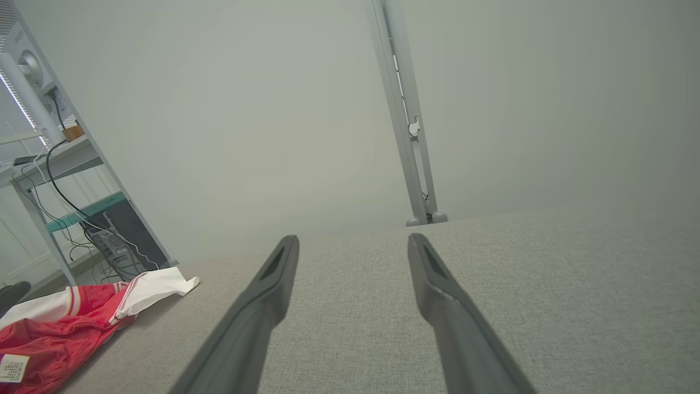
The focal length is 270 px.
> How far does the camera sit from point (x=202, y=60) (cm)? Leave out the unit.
67.3
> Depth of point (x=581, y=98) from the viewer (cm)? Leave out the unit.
53.4
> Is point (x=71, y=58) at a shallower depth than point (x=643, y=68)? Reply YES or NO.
NO
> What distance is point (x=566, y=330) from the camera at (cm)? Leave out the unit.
20.9
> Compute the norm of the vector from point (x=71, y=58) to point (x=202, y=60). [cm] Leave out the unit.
43.2
